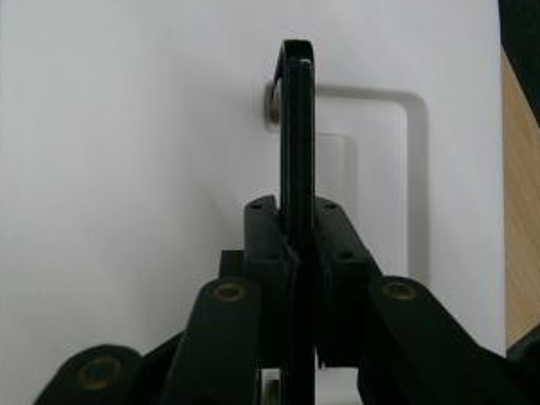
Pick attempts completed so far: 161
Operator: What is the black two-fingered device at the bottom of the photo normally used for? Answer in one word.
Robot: Gripping
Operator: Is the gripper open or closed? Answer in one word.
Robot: Closed
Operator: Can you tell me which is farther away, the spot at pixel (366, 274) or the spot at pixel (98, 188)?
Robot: spot at pixel (98, 188)
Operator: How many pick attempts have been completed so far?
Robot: So far, 161 pick attempts have been completed.
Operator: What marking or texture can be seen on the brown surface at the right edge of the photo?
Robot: It has a light wood-grain look.
